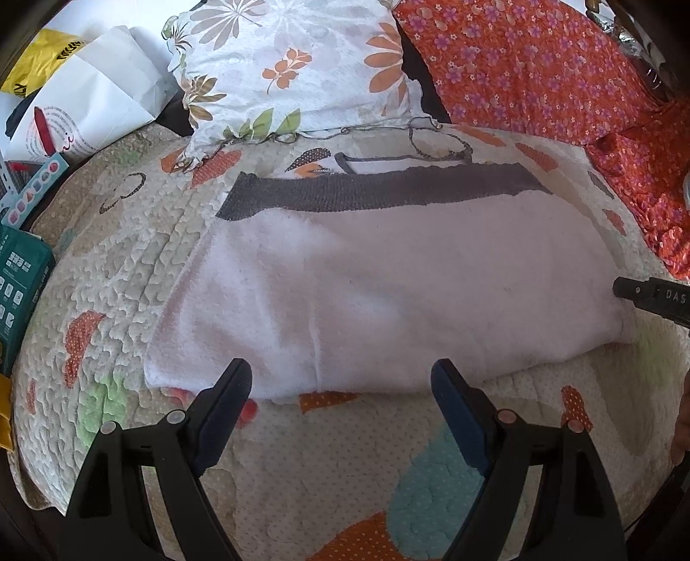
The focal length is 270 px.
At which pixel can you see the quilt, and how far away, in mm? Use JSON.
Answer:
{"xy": [130, 268], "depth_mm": 230}

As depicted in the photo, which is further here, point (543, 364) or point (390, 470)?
point (543, 364)

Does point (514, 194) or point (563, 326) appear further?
point (514, 194)

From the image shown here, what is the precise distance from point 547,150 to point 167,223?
658 millimetres

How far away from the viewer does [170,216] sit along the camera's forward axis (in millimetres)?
280

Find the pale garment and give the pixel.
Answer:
(380, 294)

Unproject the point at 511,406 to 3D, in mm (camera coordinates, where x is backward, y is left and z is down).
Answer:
(-137, -113, 78)

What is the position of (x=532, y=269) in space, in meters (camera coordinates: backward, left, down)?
(-0.185, -0.165, -0.017)

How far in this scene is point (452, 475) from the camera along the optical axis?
0.118 metres

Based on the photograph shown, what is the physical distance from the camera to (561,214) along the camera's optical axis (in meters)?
0.214

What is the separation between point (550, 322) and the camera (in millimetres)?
163

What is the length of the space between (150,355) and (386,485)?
0.173 metres

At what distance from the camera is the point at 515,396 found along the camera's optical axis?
0.141 m

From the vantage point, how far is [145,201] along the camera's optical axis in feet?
1.004

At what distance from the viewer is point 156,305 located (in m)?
0.207

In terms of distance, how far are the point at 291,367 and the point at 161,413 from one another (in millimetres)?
112

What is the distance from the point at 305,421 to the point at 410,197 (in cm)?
21.4

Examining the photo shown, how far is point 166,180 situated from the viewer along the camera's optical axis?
335 millimetres
